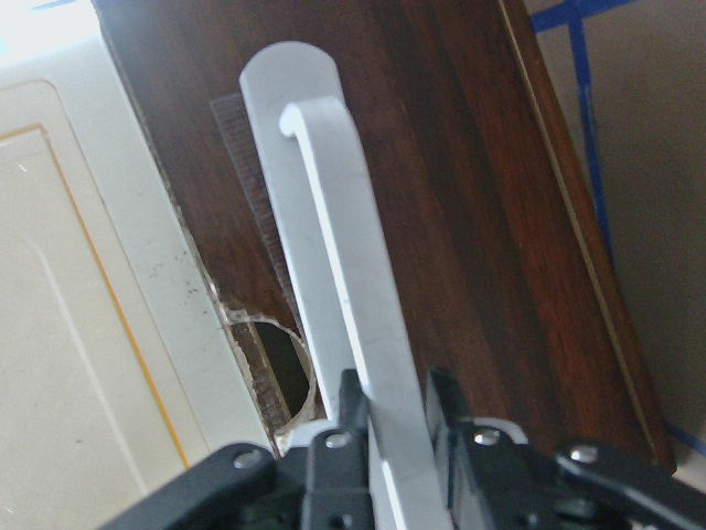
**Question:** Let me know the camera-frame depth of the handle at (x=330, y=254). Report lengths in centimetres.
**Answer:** about 13.3 centimetres

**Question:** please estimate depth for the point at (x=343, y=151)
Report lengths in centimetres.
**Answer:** about 13.1 centimetres

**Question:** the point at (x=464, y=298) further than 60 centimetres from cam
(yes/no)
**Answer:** no

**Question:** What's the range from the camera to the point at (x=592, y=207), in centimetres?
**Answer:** about 28.3 centimetres

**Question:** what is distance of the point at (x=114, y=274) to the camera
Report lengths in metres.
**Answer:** about 0.238 metres

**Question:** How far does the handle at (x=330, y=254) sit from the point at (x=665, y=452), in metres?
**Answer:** about 0.271 metres

